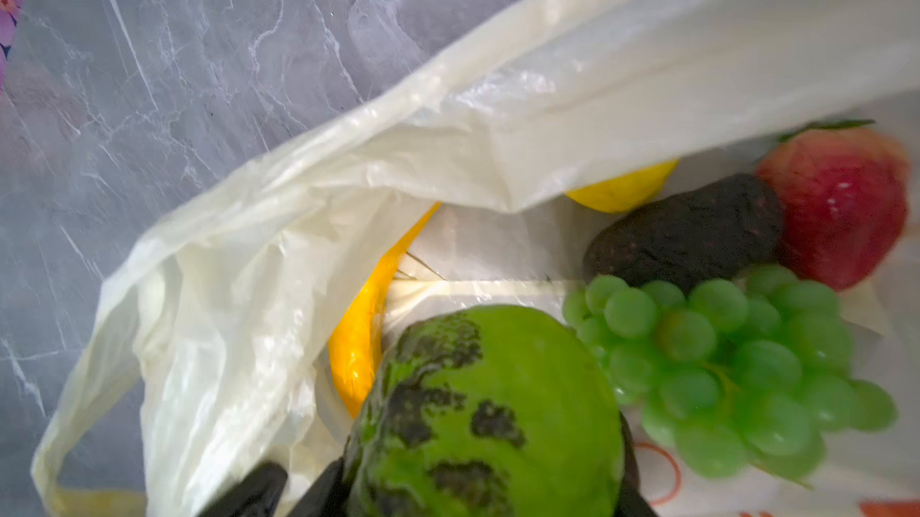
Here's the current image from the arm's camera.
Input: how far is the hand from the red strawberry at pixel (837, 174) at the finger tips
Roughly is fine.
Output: 19 cm.
